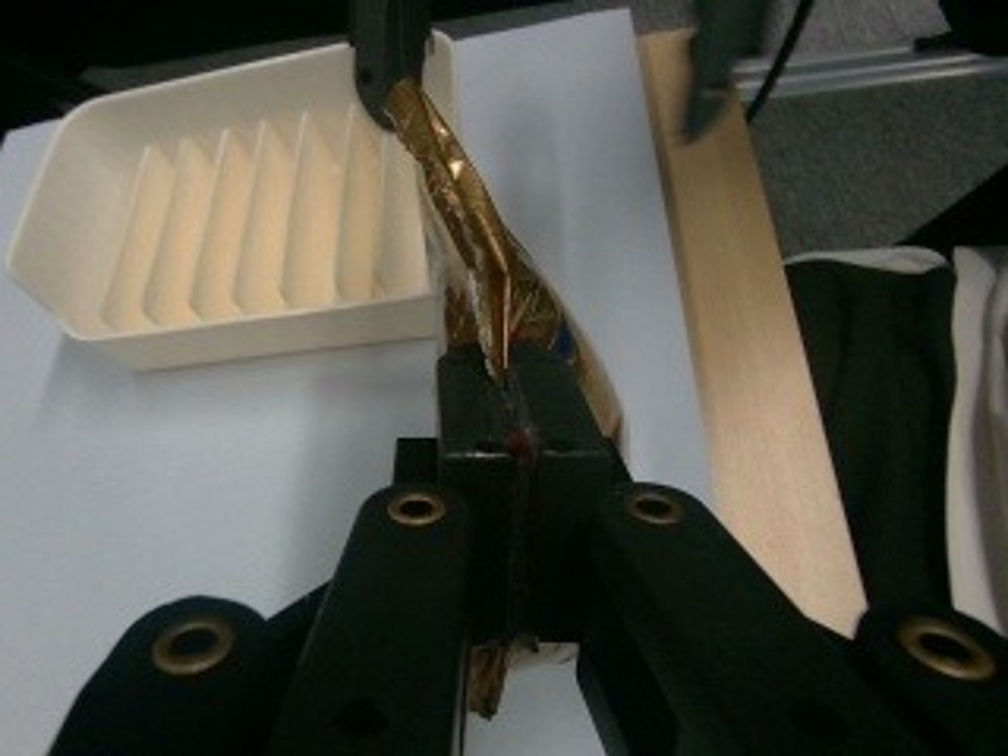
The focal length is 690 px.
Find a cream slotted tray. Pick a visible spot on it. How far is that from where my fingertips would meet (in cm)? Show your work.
Where the fingertips would meet: pixel (489, 423), depth ≈ 11.4 cm
Cream slotted tray: pixel (222, 244), depth ≈ 36.2 cm
Forward = object depth − fingertip depth = 36.2 − 11.4 = 24.8 cm
Right of the fingertips ≈ -12.1 cm
Down from the fingertips ≈ -7.9 cm
Total distance = √(forward² + right² + down²) = √(24.8² + (-12.1)² + (-7.9)²) = 28.7 cm
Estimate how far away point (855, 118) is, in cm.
115.4
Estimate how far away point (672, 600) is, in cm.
6.1
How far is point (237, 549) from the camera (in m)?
0.339
